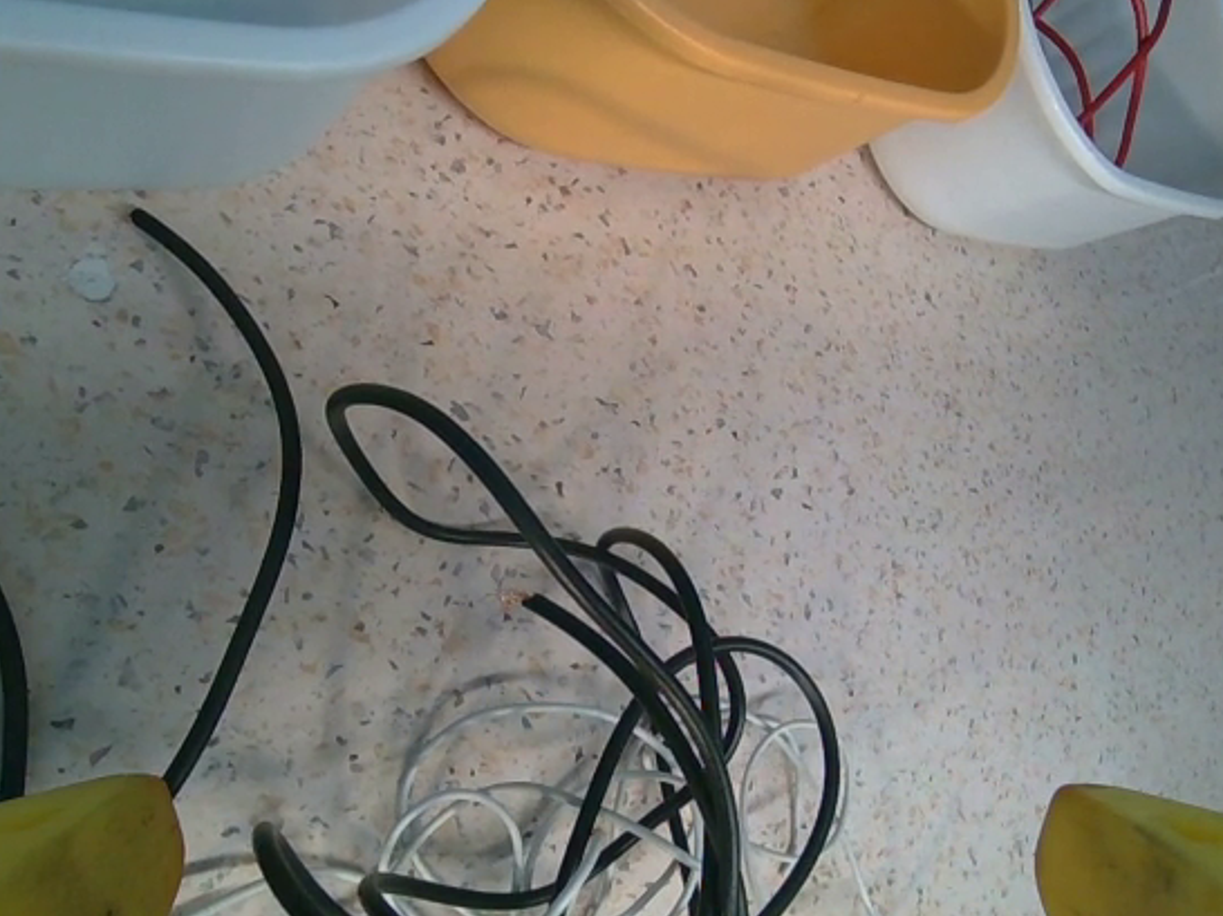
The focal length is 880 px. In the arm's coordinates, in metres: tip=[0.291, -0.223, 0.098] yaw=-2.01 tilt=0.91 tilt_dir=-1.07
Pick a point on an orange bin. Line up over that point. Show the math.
Orange bin: at (691, 75)
Where the gripper would land: (329, 776)
Error right in the image ≈ 0.040 m
Error up in the image ≈ 0.131 m
Image right, in the arm's axes = (cos(yaw), sin(yaw)) = (cos(-2.01), sin(-2.01)) = (-0.425, -0.905)
Image up, in the arm's axes = (-sin(yaw), cos(yaw)) = (0.905, -0.425)
Move = error right × image right + error up × image up = 0.040 × (-0.425, -0.905) + 0.131 × (0.905, -0.425) = (0.102, -0.092) m
Goal = tip + move = (0.291, -0.223) + (0.102, -0.092) = (0.393, -0.315) m
Distance to move = √(0.102² + (-0.092)²) = 0.137 m
Lined up before the move (within 0.02 m)? 0.137 ≥ 0.02, so no
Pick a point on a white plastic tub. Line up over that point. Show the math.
White plastic tub: at (59, 81)
Where the gripper would land: (329, 776)
Error right in the image ≈ -0.057 m
Error up in the image ≈ 0.085 m
Image right, in the arm's axes = (cos(yaw), sin(yaw)) = (cos(-2.01), sin(-2.01)) = (-0.425, -0.905)
Image up, in the arm's axes = (-sin(yaw), cos(yaw)) = (0.905, -0.425)
Move = error right × image right + error up × image up = -0.057 × (-0.425, -0.905) + 0.085 × (0.905, -0.425) = (0.101, 0.015) m
Goal = tip + move = (0.291, -0.223) + (0.101, 0.015) = (0.392, -0.208) m
Distance to move = √(0.101² + 0.015²) = 0.102 m
Lined up before the move (within 0.02 m)? 0.102 ≥ 0.02, so no
